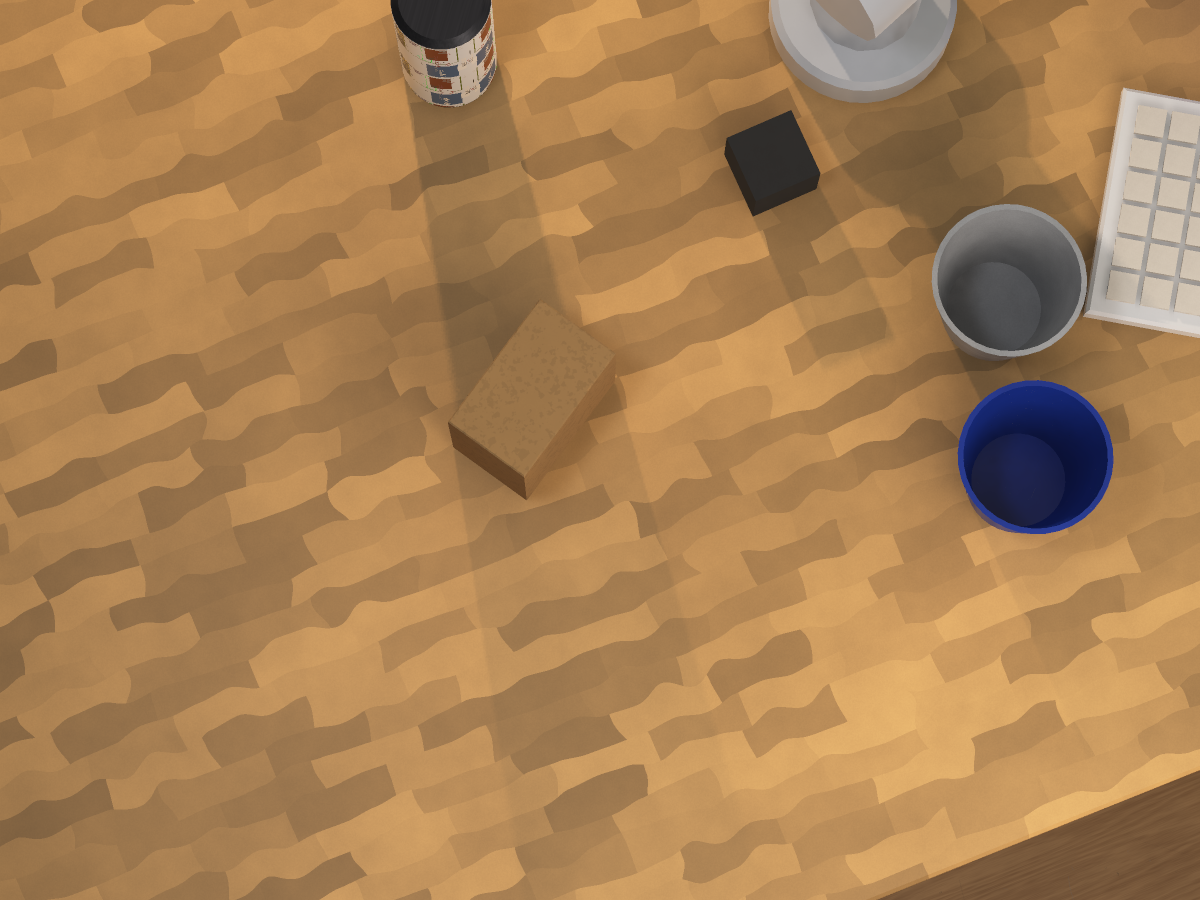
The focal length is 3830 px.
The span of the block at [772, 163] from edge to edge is 4 centimeters.
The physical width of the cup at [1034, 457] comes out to 8 centimeters.
